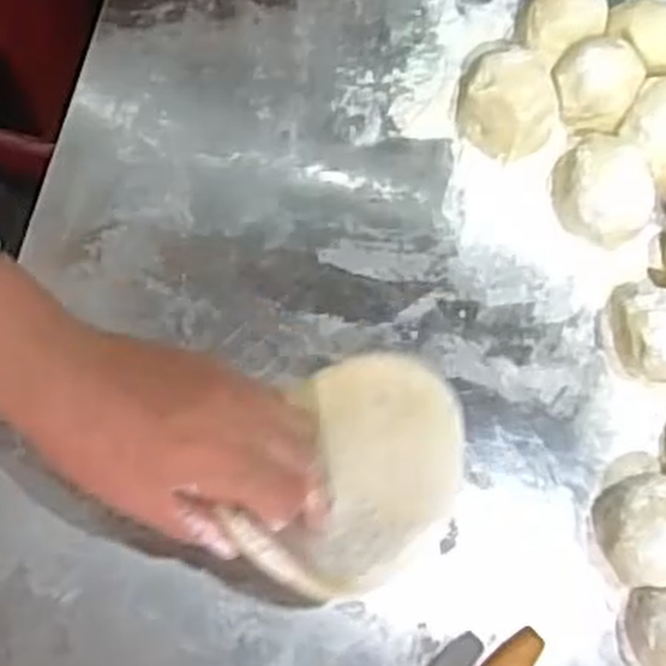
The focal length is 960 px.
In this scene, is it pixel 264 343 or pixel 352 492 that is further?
pixel 264 343

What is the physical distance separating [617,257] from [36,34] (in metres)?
0.756

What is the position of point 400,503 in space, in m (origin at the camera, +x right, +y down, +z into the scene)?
(0.033, 0.083, 0.469)

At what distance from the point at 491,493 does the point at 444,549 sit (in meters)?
0.041

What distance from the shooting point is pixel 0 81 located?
3.677 ft

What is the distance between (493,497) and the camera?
21.34 inches

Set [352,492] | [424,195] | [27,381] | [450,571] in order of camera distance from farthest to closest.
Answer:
[424,195]
[450,571]
[352,492]
[27,381]

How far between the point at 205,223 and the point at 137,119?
3.18 inches

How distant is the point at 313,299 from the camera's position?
0.566 m

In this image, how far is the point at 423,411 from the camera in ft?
1.568

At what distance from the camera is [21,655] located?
49.9 centimetres

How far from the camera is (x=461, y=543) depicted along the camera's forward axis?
536 millimetres

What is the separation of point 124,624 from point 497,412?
0.238 metres

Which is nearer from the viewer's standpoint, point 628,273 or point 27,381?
point 27,381

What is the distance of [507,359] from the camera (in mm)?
561

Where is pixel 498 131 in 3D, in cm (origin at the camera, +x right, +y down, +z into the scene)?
(9.7, -11.9, 57.4)

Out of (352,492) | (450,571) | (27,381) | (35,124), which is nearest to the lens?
(27,381)

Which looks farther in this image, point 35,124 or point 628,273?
point 35,124

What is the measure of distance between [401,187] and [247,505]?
24.9 cm

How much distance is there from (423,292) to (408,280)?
1.1cm

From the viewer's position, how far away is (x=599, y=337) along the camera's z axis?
565 millimetres

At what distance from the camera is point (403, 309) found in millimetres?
566

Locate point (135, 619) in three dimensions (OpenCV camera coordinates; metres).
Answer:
(-0.106, 0.154, 0.509)
